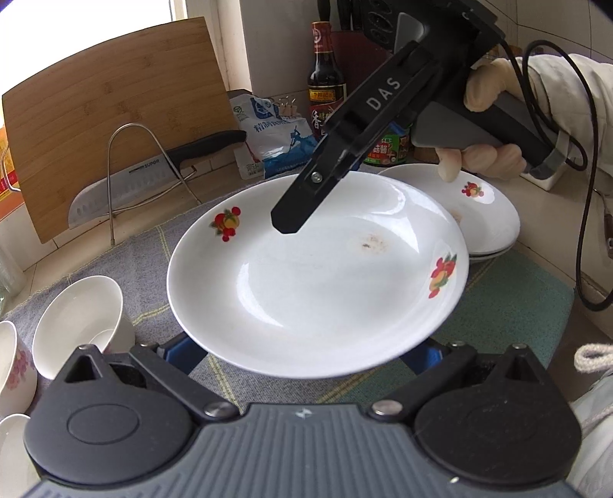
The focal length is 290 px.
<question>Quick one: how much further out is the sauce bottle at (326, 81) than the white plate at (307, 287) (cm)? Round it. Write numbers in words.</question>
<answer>twenty-four centimetres</answer>
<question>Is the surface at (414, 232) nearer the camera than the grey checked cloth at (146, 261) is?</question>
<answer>yes</answer>
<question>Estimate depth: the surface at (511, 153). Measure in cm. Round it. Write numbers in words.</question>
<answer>fourteen centimetres</answer>
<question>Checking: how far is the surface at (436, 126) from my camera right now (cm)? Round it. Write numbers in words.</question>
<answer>fifteen centimetres</answer>
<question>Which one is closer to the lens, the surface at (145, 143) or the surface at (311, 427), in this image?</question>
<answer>the surface at (311, 427)</answer>
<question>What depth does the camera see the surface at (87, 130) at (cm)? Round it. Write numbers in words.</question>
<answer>twenty-eight centimetres</answer>
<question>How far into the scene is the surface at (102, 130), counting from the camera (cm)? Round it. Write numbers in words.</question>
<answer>thirty centimetres</answer>
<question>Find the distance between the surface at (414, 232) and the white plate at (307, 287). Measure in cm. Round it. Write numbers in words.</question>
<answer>eight centimetres</answer>
